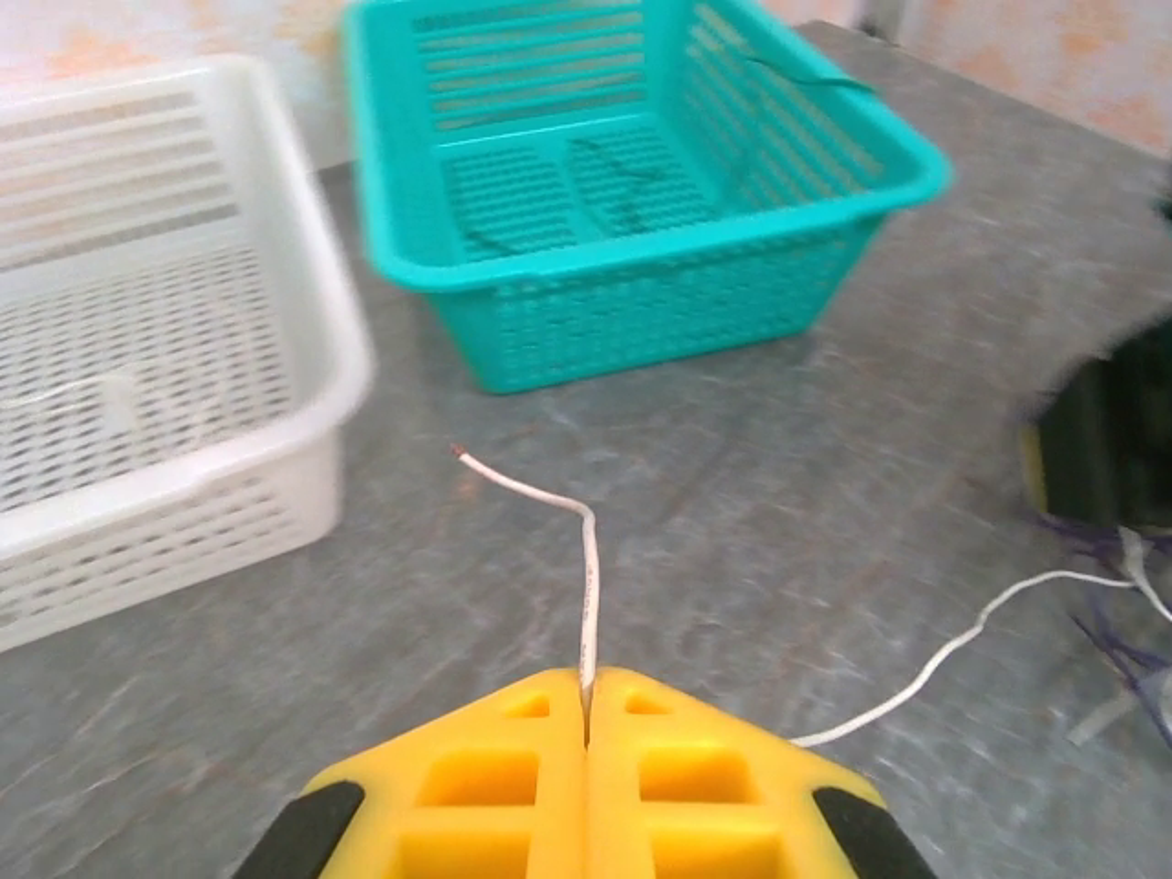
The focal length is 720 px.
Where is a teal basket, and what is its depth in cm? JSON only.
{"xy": [619, 184], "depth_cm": 51.4}
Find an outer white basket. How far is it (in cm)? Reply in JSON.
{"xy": [189, 361], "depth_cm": 40.3}
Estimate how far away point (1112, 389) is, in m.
0.246
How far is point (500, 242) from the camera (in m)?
0.471
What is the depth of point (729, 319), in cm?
37.0
